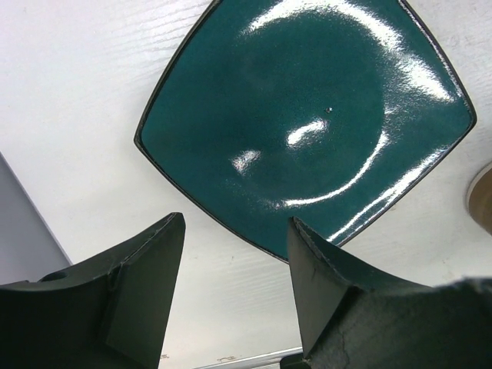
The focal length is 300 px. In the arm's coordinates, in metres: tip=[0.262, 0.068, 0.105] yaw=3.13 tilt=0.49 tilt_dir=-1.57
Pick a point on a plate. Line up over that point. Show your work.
Plate: at (308, 111)
Going straight down, the gripper lands at: (239, 170)
Error right in the image ≈ 0.047 m
Error up in the image ≈ 0.043 m
Image right, in the arm's axes = (cos(yaw), sin(yaw)) = (cos(3.13), sin(3.13)) = (-1.000, 0.012)
Image up, in the arm's axes = (-sin(yaw), cos(yaw)) = (-0.012, -1.000)
Move = error right · image right + error up · image up = 0.047 · (-1.000, 0.012) + 0.043 · (-0.012, -1.000) = (-0.048, -0.042) m
Goal = tip + move = (0.262, 0.068) + (-0.048, -0.042) = (0.214, 0.026) m
Distance to move = √((-0.048)² + (-0.042)²) = 0.064 m
Lined up before the move (within 0.02 m)? 0.064 ≥ 0.02, so no
